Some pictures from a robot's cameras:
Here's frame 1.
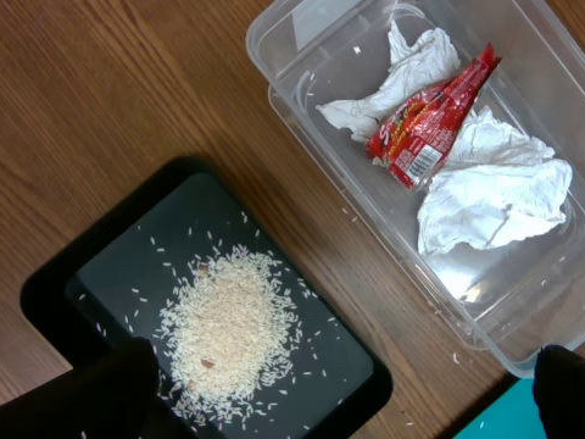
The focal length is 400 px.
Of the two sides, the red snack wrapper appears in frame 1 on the right.
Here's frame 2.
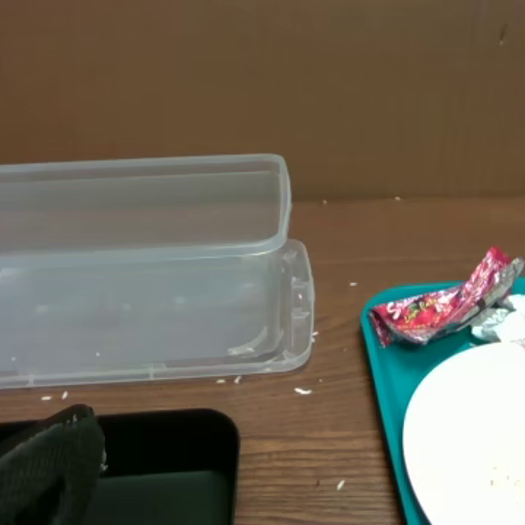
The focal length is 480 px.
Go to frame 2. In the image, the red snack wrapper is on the right.
